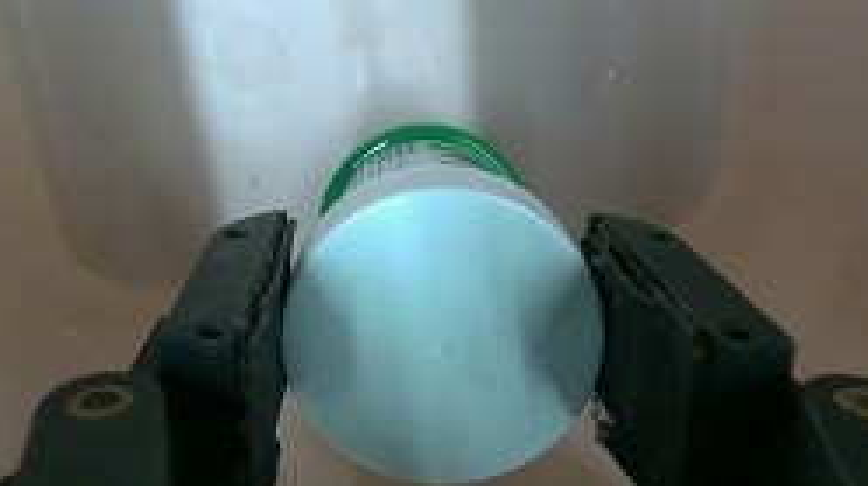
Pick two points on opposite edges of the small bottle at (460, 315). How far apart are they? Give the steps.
Actual size ~ 3.3 cm
Endpoints: (299, 272), (600, 354)
Size in pixels = sqrt((600 - 299)**2 + (354 - 272)**2) = 312 px
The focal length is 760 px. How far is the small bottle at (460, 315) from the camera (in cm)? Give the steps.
Depth = focal length * actual size / size in pixels = 760 * 3.3 / 312 = 8.0 cm
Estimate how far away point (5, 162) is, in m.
0.159
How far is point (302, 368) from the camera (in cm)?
8.1
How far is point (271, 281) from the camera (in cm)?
8.5
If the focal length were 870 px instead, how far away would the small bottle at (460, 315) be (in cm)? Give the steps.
Depth = focal length * actual size / size in pixels = 870 * 3.3 / 312 = 9.2 cm
